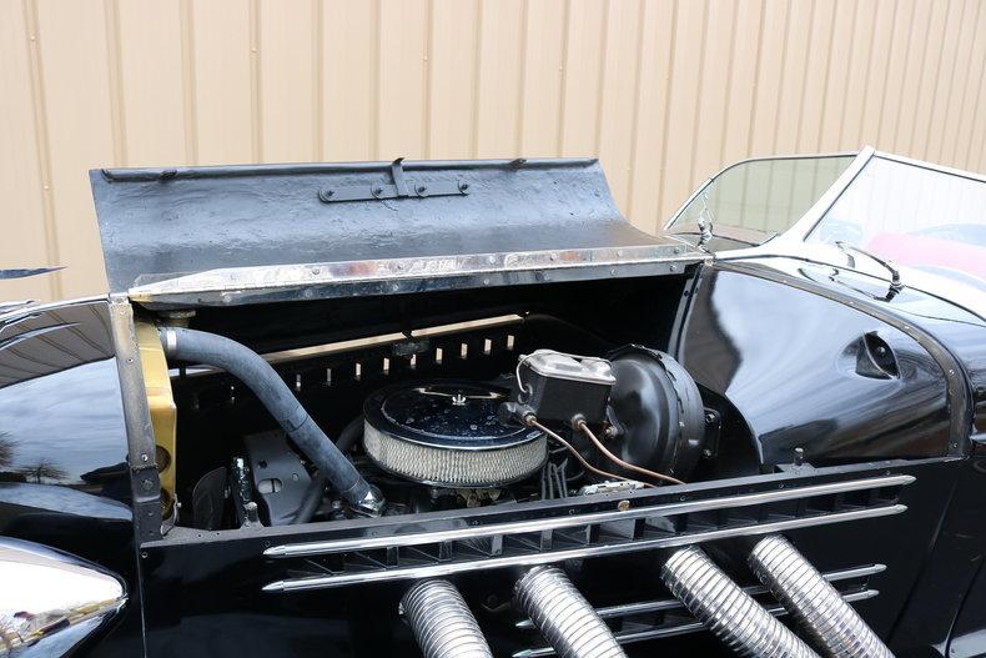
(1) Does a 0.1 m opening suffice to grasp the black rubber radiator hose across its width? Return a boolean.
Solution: true
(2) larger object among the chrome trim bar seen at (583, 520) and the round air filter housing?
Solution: chrome trim bar
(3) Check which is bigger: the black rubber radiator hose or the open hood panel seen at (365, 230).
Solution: open hood panel
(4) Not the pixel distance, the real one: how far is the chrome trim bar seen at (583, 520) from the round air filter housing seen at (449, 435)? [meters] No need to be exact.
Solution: 0.4
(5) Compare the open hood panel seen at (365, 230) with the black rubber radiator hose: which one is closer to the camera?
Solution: black rubber radiator hose
